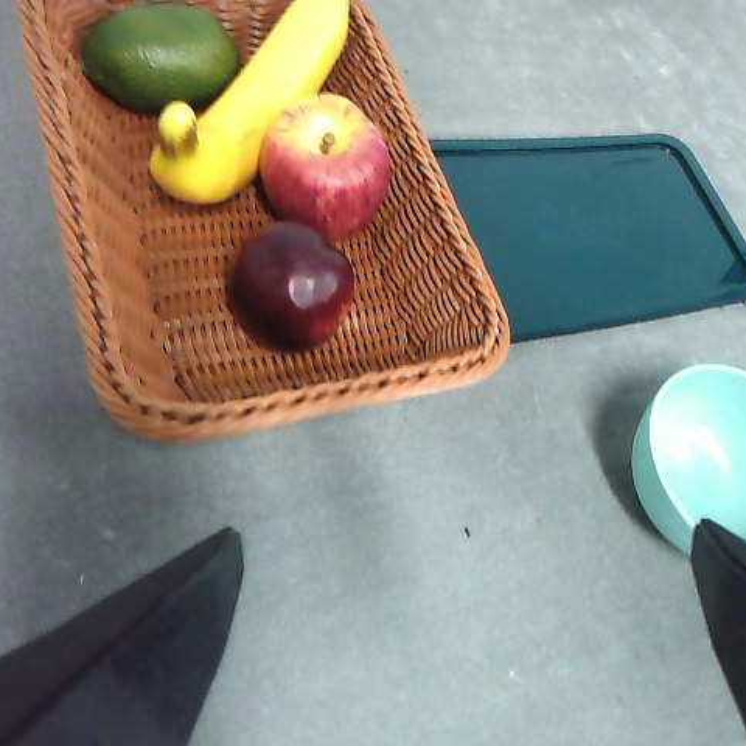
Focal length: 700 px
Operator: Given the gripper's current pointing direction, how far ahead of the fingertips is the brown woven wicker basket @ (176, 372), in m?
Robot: Around 0.23 meters to go.
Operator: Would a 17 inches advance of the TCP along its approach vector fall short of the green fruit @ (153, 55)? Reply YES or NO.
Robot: NO
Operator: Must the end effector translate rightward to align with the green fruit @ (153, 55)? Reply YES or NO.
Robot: NO
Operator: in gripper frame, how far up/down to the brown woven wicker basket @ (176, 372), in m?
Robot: In the gripper's frame, the vertical correction needed to align with the brown woven wicker basket @ (176, 372) is 0.05 meters down.
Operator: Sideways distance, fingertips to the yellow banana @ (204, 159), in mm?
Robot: Roughly 130 millimeters to the left for the yellow banana @ (204, 159).
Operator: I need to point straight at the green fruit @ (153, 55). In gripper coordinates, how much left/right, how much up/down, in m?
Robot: The in-plane displacement from the gripper axis to the green fruit @ (153, 55) amounts to 0.17 meters to the left and 0.10 meters up.
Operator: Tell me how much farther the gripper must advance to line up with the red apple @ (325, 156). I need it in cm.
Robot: The red apple @ (325, 156) is 28 centimeters ahead.
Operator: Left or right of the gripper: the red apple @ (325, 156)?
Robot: The red apple @ (325, 156)? left.
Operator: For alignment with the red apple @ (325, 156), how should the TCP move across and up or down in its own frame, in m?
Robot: To center the red apple @ (325, 156) on the tool axis, the gripper moves 0.08 meters to the left and 0.05 meters up.
